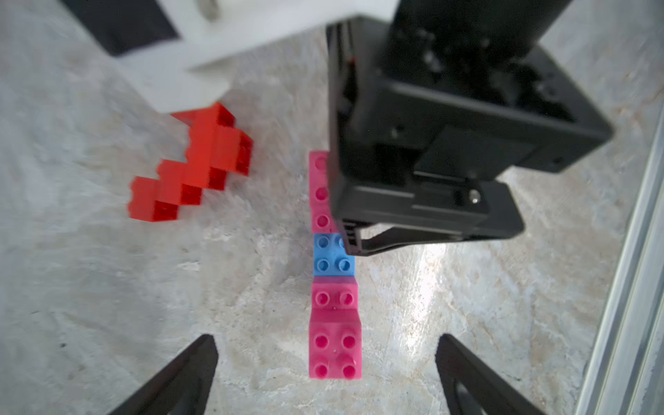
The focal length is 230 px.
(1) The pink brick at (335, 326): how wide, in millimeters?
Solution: roughly 30 mm
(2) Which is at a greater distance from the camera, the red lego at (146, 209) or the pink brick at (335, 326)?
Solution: I think the red lego.
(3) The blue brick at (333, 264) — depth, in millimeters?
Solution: 172 mm.
